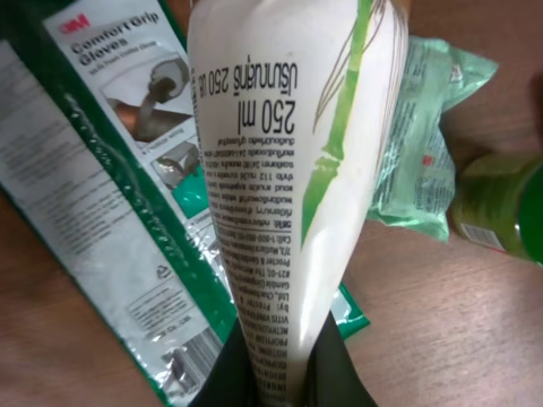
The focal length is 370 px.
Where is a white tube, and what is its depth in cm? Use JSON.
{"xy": [298, 60], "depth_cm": 5.9}
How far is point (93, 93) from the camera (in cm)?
20.0
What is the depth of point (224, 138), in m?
0.06
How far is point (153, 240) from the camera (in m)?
0.22
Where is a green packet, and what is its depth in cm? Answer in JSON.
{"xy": [448, 72], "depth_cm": 20.8}
